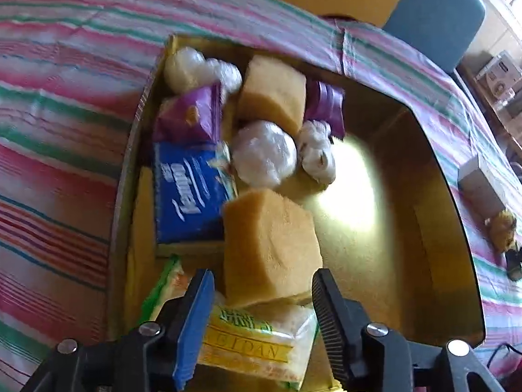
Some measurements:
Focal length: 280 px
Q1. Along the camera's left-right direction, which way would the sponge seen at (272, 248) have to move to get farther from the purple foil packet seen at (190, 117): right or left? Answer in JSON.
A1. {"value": "right"}

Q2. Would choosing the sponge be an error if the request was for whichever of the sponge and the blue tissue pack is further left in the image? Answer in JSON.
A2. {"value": "yes"}

